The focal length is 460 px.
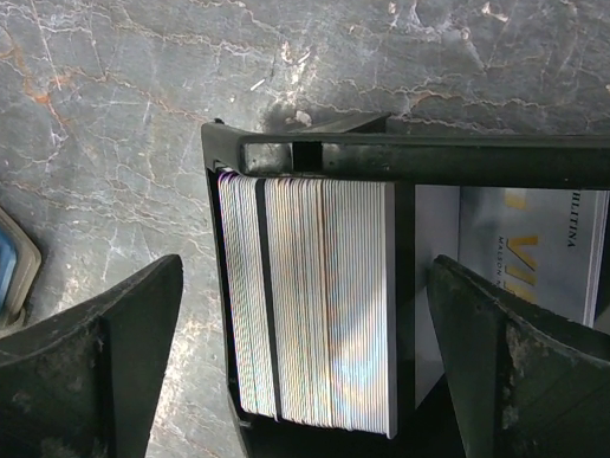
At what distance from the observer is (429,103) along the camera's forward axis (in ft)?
0.540

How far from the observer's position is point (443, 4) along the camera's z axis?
15.3 centimetres

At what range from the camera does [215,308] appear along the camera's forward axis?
224mm

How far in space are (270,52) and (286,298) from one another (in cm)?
10.0

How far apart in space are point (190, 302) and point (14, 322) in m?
0.114

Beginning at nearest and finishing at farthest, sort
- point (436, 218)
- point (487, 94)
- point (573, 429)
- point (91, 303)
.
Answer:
1. point (573, 429)
2. point (91, 303)
3. point (436, 218)
4. point (487, 94)

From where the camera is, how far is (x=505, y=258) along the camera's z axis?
0.145m

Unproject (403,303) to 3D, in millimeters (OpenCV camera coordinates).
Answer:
(28, 21, 130)

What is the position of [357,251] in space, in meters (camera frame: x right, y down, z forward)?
(0.014, 0.006, 0.120)

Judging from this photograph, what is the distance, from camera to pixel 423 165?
0.311 ft

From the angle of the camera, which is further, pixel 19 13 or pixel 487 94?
pixel 19 13

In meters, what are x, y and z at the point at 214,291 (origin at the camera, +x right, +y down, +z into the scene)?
(-0.043, 0.030, 0.221)

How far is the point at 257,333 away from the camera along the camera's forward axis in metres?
0.142

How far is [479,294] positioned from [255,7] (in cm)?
13.4

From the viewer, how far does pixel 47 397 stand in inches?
2.95

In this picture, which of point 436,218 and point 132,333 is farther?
point 436,218

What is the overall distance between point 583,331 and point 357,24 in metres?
0.126

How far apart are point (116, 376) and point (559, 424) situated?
0.086 metres

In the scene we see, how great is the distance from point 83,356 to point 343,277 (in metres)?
0.065

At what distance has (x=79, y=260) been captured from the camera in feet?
0.804

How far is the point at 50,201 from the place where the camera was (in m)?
0.240

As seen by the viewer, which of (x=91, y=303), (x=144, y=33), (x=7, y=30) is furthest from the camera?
(x=7, y=30)

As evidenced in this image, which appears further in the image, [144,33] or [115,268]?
[115,268]
